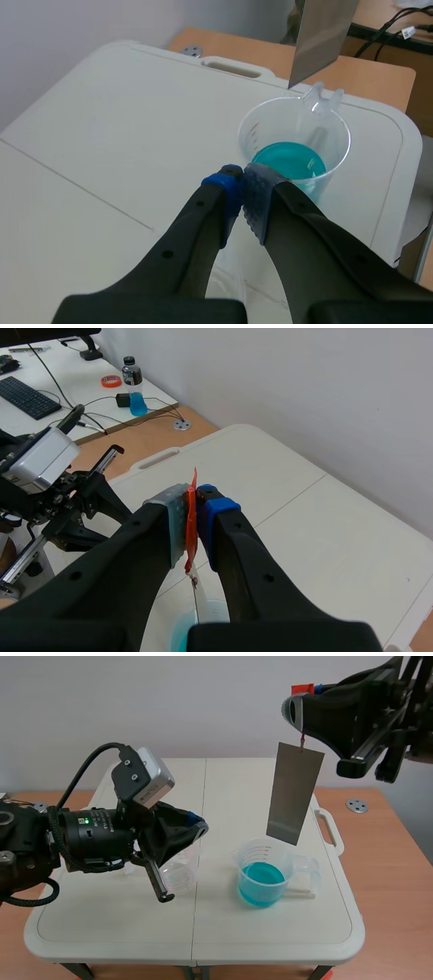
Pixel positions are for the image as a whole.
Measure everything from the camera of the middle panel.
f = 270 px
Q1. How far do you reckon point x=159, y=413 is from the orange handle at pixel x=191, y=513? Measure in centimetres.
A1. 109.0 cm.

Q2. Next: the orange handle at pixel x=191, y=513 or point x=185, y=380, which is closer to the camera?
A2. The orange handle at pixel x=191, y=513.

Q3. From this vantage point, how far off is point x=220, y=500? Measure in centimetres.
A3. 10.9 cm.

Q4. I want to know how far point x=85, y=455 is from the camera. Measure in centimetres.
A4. 93.0 cm.

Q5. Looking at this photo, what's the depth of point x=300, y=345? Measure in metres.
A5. 0.629 m.

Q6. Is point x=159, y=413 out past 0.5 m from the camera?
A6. Yes.

